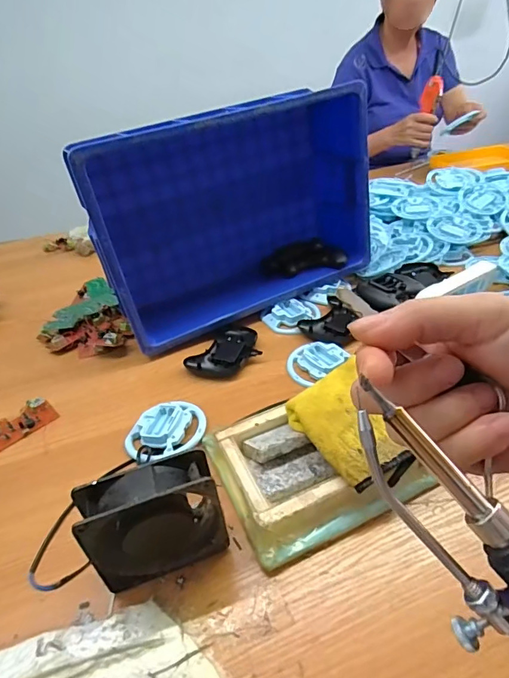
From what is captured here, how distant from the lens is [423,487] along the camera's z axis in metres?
0.48

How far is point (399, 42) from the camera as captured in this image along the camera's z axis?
1.32m

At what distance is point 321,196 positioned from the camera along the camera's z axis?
2.881ft

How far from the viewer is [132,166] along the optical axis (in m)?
0.70

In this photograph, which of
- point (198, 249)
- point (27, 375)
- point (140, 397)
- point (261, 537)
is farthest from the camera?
point (198, 249)

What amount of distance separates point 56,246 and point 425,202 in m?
0.89

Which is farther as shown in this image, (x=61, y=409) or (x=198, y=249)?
(x=198, y=249)

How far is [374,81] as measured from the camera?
4.514 feet

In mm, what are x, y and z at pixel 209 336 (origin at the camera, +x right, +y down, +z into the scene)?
(-73, -4, 714)

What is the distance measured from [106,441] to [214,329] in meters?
0.25

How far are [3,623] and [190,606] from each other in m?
0.17

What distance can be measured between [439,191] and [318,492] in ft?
2.77

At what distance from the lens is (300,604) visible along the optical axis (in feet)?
1.31

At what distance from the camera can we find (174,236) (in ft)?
2.60

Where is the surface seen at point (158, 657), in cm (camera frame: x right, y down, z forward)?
(-8.2, 27.2, 37.2)

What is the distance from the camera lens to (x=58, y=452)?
557 mm

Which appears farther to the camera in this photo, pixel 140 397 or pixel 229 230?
pixel 229 230

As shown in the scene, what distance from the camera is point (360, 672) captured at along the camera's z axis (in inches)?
13.86

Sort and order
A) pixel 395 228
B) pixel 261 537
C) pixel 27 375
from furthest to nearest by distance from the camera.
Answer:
pixel 395 228 → pixel 27 375 → pixel 261 537

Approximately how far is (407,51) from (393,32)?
0.10 metres

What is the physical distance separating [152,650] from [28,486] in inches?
9.74

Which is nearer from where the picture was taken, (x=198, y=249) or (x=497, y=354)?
(x=497, y=354)

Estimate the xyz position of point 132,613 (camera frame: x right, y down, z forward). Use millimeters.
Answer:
(-112, 253, 402)
